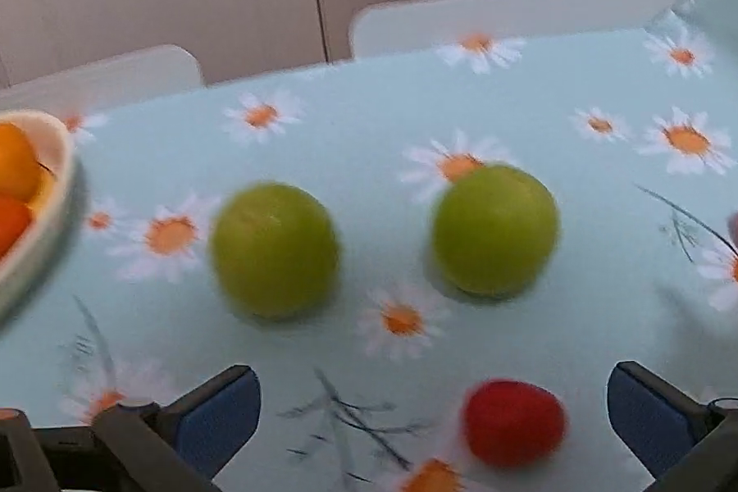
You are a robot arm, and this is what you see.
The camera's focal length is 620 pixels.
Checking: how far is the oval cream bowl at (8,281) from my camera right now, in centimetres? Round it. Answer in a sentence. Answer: In this image, the depth of the oval cream bowl at (8,281) is roughly 24 cm.
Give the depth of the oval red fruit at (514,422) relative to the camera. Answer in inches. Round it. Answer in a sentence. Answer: The oval red fruit at (514,422) lies at roughly 8 in from the camera.
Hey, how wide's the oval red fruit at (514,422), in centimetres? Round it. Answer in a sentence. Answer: A gripper closing on the oval red fruit at (514,422) needs an opening of about 3 cm.
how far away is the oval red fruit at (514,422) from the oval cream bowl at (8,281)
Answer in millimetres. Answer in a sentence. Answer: The straight-line distance between the oval cream bowl at (8,281) and the oval red fruit at (514,422) is 233 mm.
